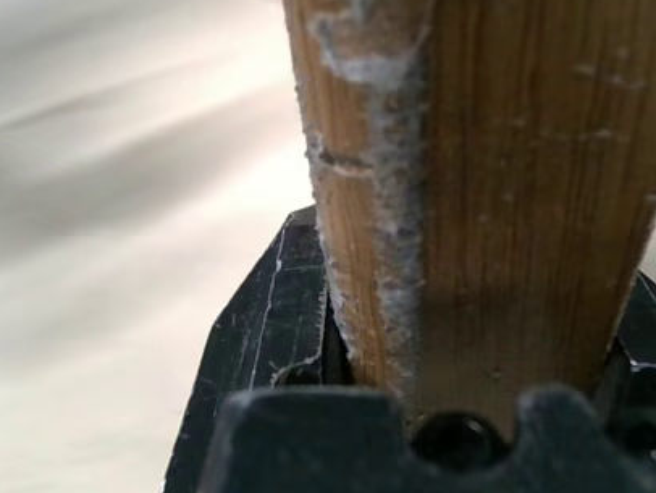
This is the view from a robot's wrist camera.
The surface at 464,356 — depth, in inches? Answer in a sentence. From the lens, the surface at 464,356 is about 2.5 in away.
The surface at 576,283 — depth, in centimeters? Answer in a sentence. Seen from the camera, the surface at 576,283 lies at a depth of 5.9 cm.
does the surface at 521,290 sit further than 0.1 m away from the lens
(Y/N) N
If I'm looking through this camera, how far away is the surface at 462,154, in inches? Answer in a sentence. The distance between the lens and the surface at 462,154 is 2.4 in.
